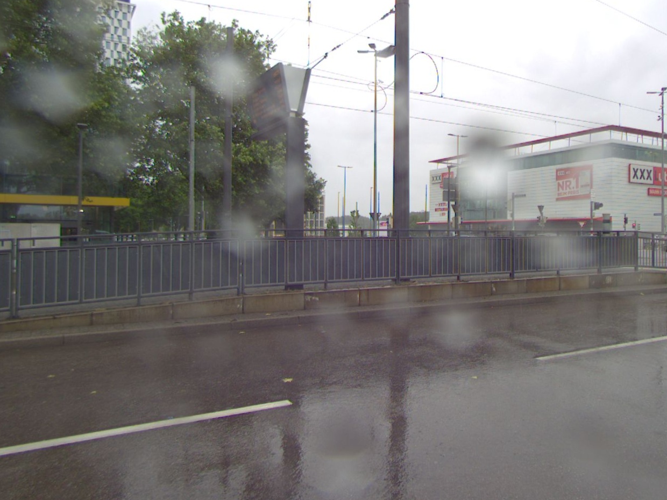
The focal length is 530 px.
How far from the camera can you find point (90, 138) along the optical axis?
31.0m

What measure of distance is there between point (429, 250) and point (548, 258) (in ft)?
10.9

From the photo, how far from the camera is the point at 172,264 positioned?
303 inches

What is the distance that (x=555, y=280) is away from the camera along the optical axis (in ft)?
36.8

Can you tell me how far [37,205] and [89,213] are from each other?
170 inches

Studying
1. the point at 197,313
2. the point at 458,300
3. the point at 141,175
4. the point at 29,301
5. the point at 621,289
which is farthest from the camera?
the point at 141,175

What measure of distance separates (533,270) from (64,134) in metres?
28.8

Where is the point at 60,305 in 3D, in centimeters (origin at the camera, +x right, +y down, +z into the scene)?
(-355, 69, 722)

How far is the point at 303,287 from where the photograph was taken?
28.1 feet

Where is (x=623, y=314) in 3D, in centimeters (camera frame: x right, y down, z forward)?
(701, 151, 1242)

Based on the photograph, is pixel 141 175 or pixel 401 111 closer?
pixel 401 111

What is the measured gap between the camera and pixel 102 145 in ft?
103

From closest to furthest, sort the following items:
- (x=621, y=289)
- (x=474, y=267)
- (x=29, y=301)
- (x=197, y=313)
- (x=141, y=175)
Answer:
(x=29, y=301)
(x=197, y=313)
(x=474, y=267)
(x=621, y=289)
(x=141, y=175)

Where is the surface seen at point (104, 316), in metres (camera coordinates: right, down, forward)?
(-2.98, 0.83, 7.20)

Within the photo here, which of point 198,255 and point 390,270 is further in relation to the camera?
point 390,270

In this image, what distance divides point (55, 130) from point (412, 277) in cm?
3551

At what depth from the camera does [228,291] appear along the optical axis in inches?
319

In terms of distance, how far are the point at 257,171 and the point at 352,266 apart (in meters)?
28.8

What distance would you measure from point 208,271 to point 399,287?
3.32 meters

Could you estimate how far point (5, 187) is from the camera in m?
49.2

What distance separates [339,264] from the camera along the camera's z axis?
8943 mm

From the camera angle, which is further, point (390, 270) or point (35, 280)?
point (390, 270)

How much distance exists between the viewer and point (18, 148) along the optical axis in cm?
3403
